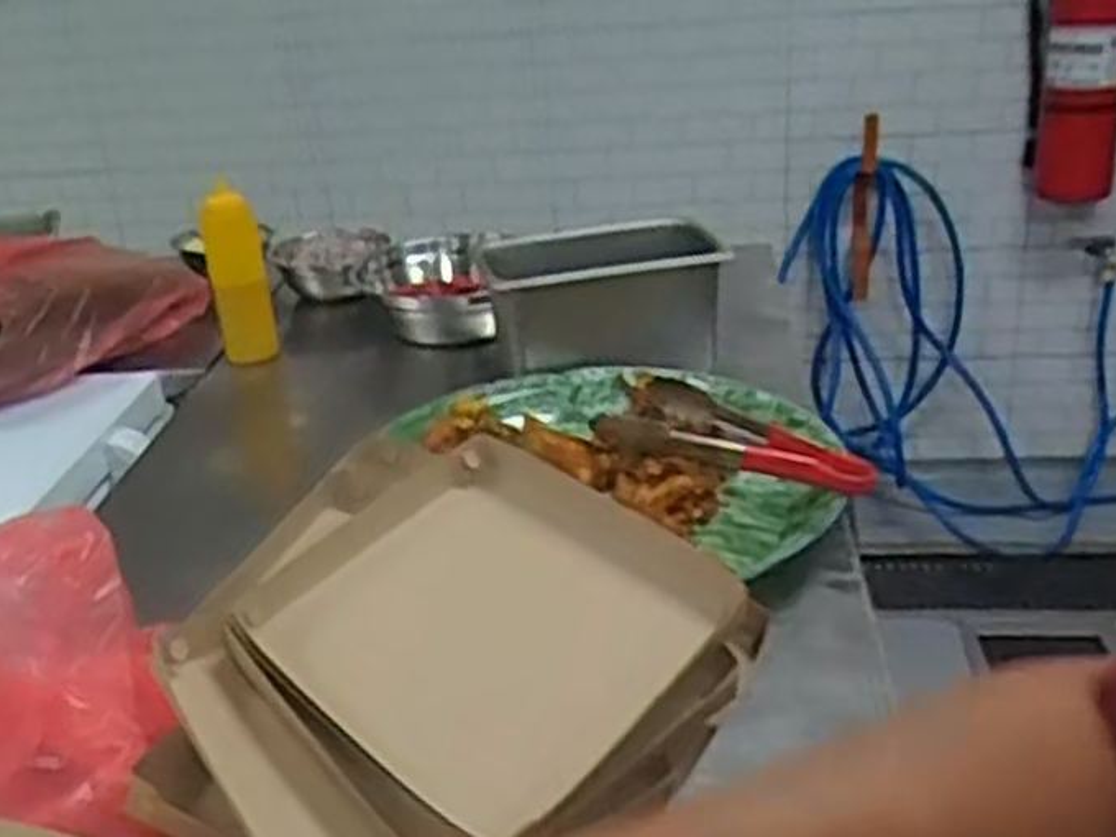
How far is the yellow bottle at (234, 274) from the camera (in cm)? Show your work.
Endpoints: (220, 183), (259, 364)
Physical size ≈ 23.0 cm
Size in the image = sqrt((259 - 220)^2 + (364 - 183)^2) = 185 px
Focal length ≈ 1240 px
Distance = focal length * physical size / size in the image = 1240 * 23.0 / 185 = 154.2 cm
